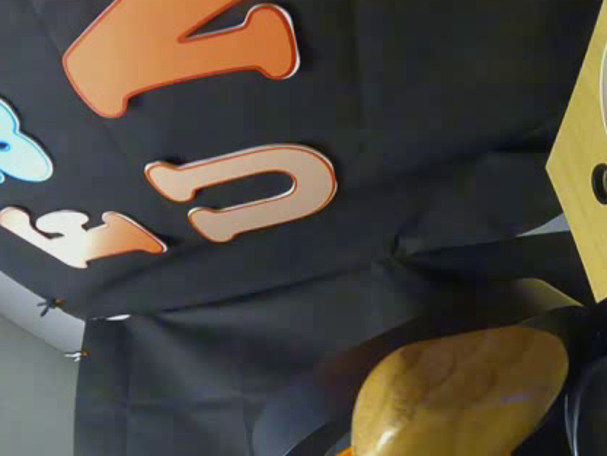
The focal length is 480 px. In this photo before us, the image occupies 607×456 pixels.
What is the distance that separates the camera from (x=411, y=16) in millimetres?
489

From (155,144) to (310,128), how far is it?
0.242 m

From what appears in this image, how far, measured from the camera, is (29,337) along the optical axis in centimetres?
141.4

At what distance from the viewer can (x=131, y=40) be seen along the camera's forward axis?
512mm

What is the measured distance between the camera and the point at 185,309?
3.985ft

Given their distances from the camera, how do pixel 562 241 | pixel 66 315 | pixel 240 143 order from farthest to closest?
pixel 66 315
pixel 562 241
pixel 240 143

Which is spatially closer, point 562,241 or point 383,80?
point 383,80

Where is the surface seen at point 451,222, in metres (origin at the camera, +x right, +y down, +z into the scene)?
(0.291, -0.013, 0.884)

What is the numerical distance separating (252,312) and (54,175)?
0.616 m

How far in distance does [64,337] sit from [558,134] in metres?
1.490

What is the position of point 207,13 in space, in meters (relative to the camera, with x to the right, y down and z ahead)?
(-0.125, -0.278, 0.488)

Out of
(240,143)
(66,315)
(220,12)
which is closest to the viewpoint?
(220,12)

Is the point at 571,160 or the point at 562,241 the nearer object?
the point at 571,160

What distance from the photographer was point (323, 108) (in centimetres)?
63.3

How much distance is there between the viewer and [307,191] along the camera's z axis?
2.639ft

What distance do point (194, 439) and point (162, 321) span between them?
372mm

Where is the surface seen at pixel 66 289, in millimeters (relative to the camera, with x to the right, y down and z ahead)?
(-638, 179, 1114)

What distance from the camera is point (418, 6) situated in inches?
18.73

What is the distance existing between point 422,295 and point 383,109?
0.537m

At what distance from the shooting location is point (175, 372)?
3.737 ft

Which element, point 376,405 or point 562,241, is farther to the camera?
point 562,241

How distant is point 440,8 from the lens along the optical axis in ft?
1.560

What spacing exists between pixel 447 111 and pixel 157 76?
412mm
